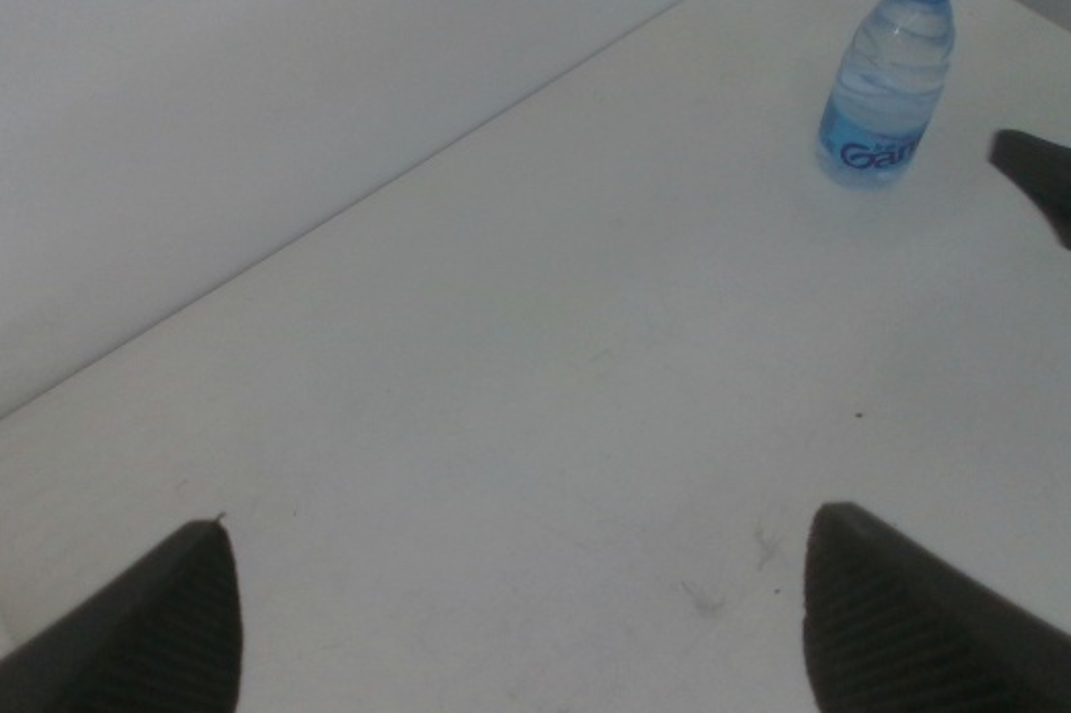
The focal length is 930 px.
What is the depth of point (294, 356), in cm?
62.8
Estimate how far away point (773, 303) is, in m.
0.614
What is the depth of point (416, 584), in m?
0.539
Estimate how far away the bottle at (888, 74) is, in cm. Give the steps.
Actual size ≈ 6.2 cm
Edges: (843, 58), (939, 93)
Size in the image = √((939 - 843)² + (93 - 58)²) = 102 px
Depth = focal length · actual size / size in the image = 930 · 6.2 / 102 = 56.5 cm
